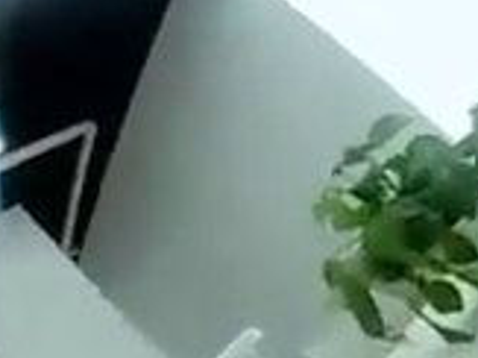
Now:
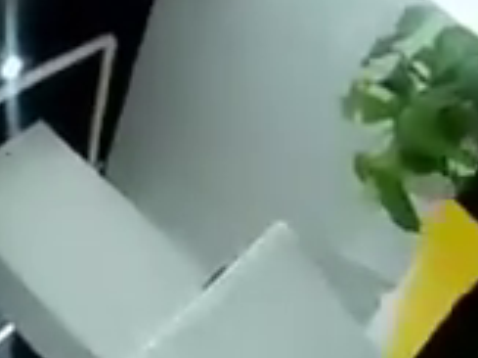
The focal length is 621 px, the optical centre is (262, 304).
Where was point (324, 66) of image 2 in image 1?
[297, 171]
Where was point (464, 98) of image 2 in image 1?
[432, 208]
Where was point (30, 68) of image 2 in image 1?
[11, 150]
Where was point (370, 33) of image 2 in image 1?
[343, 141]
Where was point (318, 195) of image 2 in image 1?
[287, 301]
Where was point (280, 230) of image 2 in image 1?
[250, 336]
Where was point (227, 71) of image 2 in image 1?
[202, 165]
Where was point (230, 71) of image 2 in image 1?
[205, 165]
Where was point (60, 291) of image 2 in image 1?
out of view
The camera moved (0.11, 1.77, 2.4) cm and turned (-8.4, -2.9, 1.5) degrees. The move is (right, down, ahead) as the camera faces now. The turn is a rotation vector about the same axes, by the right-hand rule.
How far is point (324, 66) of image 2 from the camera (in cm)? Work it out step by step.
In image 1: (297, 171)
Lens distortion: too large to triangulate
Depth ≈ 292.0 cm
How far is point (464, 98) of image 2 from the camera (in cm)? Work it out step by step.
In image 1: (432, 208)
Lens distortion: too large to triangulate
Depth ≈ 77.5 cm
